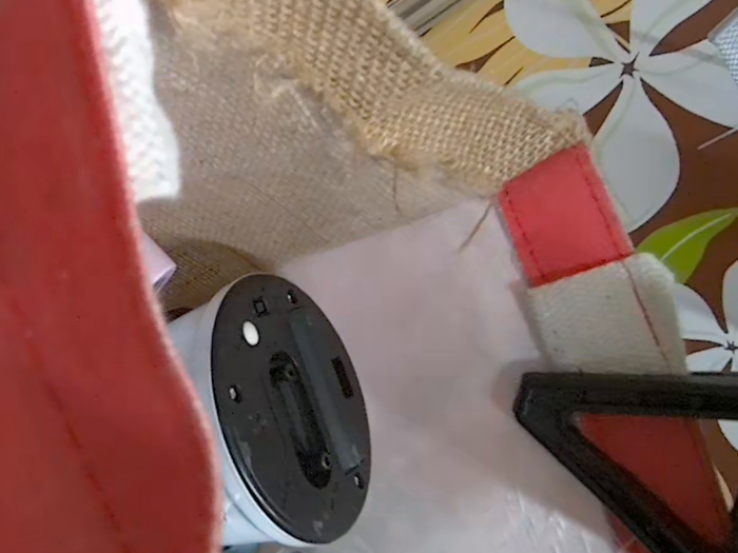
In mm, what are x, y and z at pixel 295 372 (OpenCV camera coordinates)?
(-24, 28, 227)

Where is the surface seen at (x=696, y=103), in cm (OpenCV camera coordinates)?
(25.2, -13.5, 69.4)

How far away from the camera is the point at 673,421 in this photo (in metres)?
0.242

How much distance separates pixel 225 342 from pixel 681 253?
0.567m

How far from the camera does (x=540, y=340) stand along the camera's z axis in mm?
258

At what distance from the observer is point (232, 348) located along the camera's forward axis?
20.9 centimetres

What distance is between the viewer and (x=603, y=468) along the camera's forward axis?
246 millimetres

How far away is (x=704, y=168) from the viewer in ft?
2.261

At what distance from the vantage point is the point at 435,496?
26.3 cm

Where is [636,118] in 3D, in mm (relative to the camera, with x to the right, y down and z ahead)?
(215, -130, 716)

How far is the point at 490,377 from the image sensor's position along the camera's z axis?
26.0 cm

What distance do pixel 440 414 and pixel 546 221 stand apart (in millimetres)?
68

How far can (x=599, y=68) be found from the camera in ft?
2.400

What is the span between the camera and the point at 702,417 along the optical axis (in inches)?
9.11
